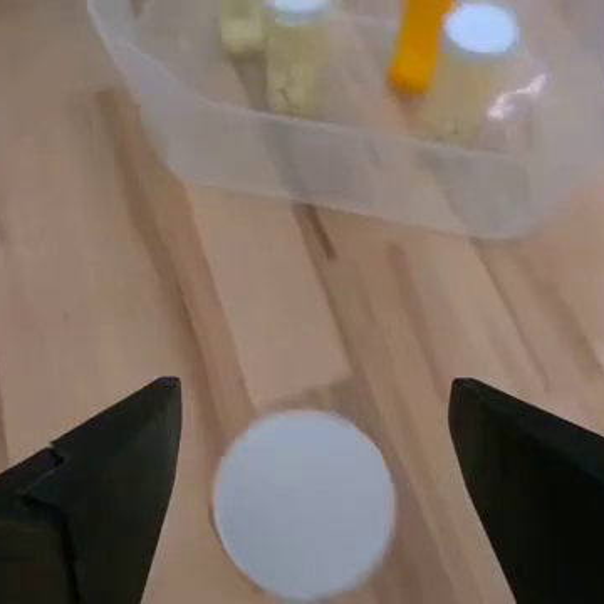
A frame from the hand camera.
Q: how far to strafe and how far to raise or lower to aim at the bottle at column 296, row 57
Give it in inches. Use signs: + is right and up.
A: 0.0, 2.9
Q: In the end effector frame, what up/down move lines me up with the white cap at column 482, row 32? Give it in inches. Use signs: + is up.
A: 3.1
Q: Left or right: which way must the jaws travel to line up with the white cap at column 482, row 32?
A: right
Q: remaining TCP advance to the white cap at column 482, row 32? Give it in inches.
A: 5.2
